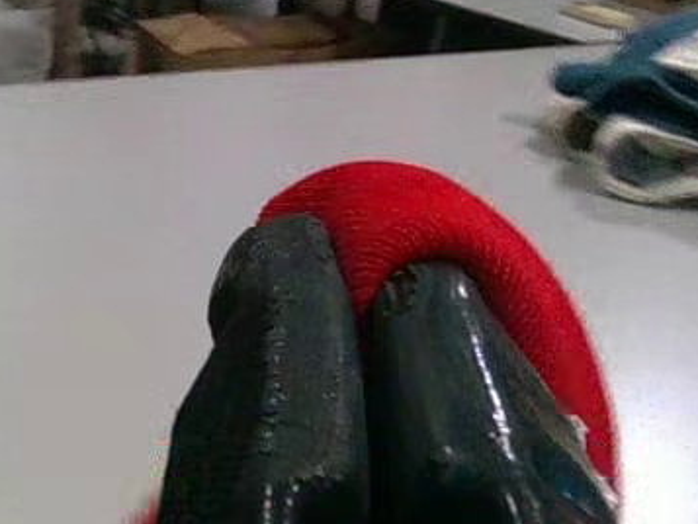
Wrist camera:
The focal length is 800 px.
From the viewpoint of this photo, the point at (255, 319) is 0.07 m away.
The red cloth seen at (431, 223) lies at roughly 0.08 m from the camera.
From the point at (534, 190) to the red cloth seen at (431, 223) it is 0.54 m.
The camera is separated from the point at (401, 409) by 0.07 m.
From the viewpoint of this photo, the point at (294, 349) is 0.07 m away.
Along the camera's viewing axis, the point at (305, 343) is 0.07 m out.
As far as I can tell, the point at (597, 499) is 0.07 m from the camera.
